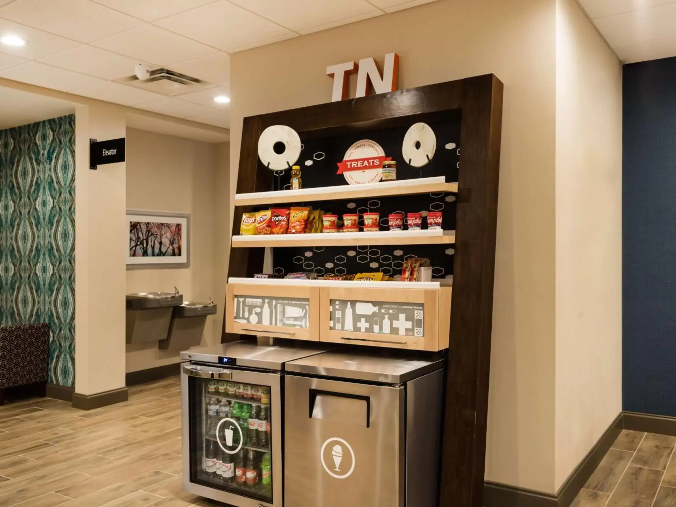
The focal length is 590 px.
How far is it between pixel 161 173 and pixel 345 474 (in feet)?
16.3

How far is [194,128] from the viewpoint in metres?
6.58

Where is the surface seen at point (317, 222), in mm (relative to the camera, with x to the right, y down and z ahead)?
(-125, -191, 3588)

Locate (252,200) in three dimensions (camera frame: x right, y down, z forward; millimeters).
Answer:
(-535, -332, 3672)

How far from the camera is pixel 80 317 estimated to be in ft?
18.0

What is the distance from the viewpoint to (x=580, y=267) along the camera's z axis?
3.50 metres

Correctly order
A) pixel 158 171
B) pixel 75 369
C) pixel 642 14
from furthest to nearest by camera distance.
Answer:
1. pixel 158 171
2. pixel 75 369
3. pixel 642 14

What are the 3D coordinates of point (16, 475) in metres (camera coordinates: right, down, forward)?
(-2.09, 1.44, 3.84)

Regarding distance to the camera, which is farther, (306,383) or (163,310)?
(163,310)

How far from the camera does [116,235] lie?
569cm

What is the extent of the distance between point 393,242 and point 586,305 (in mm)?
1370

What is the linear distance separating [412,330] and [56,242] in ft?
13.8

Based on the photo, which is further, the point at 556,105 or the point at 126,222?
the point at 126,222

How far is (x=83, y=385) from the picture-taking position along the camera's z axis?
5479mm

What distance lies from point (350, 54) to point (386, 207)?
1018 mm

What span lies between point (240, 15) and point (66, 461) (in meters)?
3.20

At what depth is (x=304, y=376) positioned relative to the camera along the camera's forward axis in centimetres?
295

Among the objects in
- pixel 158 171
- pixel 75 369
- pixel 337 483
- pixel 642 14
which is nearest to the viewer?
pixel 337 483

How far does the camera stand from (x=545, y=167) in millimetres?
3082

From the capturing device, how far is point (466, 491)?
9.25ft

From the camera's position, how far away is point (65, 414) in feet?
17.4

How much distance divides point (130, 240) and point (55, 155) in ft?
3.75

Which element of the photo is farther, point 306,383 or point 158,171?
point 158,171
